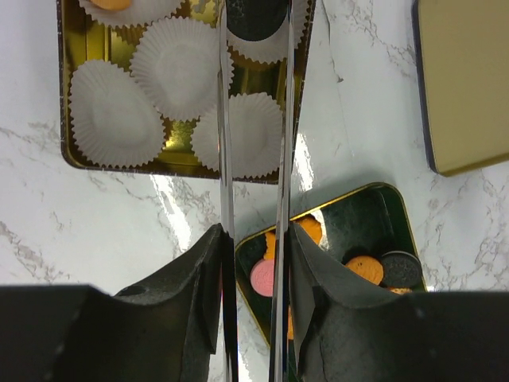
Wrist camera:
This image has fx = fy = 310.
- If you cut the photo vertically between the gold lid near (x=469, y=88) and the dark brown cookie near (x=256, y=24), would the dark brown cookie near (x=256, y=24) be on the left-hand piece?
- yes
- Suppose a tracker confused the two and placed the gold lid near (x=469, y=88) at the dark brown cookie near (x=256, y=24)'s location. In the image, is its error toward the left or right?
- left
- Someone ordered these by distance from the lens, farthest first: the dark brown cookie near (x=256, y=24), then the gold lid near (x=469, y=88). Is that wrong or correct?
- wrong
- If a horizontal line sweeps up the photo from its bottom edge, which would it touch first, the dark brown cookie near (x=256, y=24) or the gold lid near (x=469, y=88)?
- the gold lid
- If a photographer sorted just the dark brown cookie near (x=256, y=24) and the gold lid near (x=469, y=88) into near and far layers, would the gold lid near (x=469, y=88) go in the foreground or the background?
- the background
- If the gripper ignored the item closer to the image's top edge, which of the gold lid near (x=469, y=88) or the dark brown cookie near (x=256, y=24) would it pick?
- the gold lid
